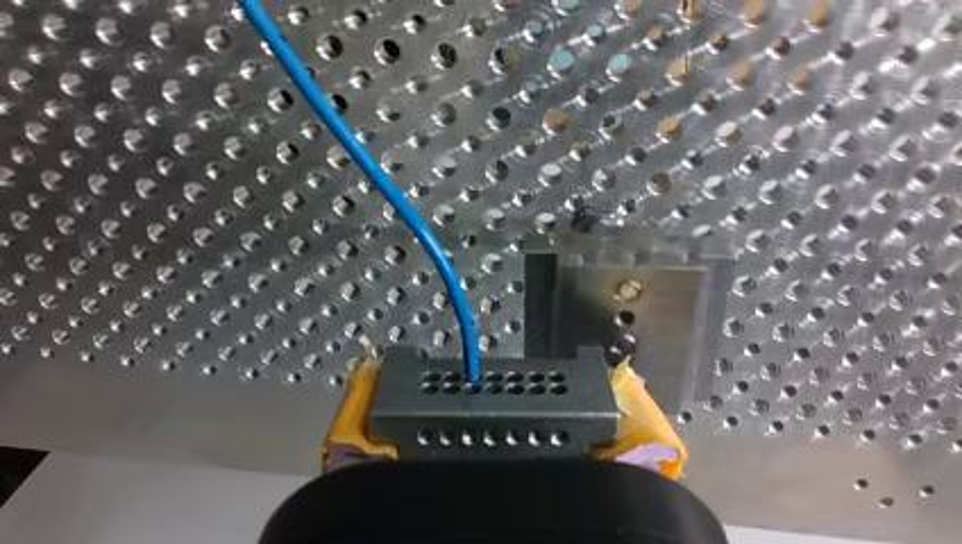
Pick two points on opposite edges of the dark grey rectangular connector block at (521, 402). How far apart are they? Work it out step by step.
Real size ≈ 4.2 cm
Edge pixels: (375, 402), (613, 402)
Size in pixels = 613 − 375 = 238 px
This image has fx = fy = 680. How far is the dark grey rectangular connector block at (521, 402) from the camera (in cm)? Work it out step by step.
Depth = focal length × real size ÷ size in pixels = 680 × 4.2 ÷ 238 = 12.0 cm
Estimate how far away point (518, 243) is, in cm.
31.1
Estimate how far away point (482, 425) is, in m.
0.116
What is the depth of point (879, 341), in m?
0.319
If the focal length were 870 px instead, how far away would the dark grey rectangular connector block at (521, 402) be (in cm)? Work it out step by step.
Depth = focal length × real size ÷ size in pixels = 870 × 4.2 ÷ 238 = 15.4 cm
